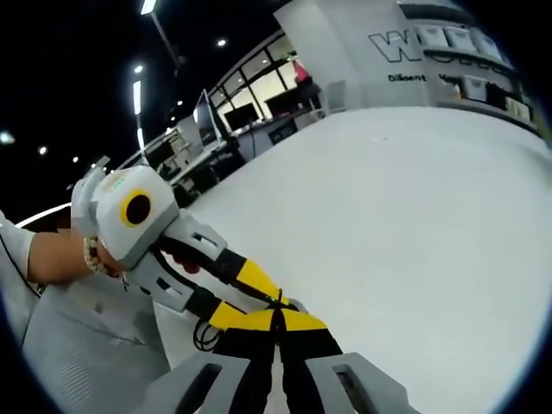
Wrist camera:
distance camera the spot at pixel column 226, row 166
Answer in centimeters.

261.1

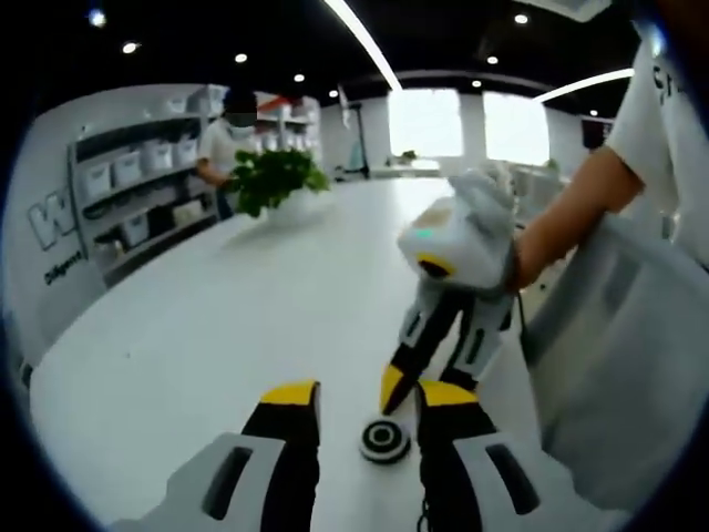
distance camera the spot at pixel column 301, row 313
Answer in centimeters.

34.2

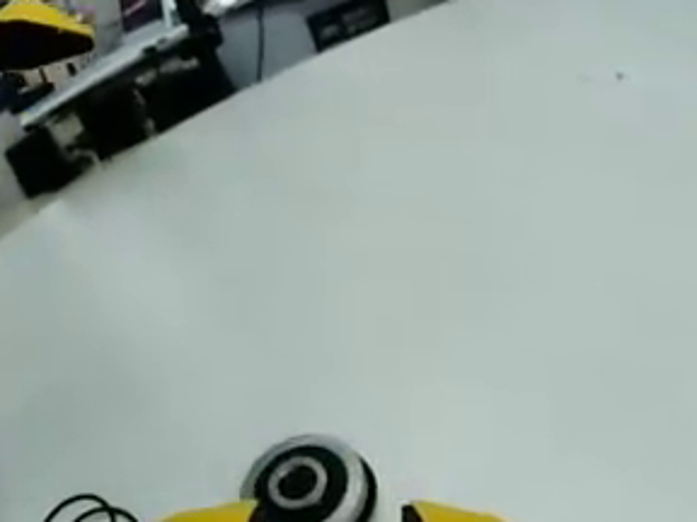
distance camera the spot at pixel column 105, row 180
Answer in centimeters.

52.8

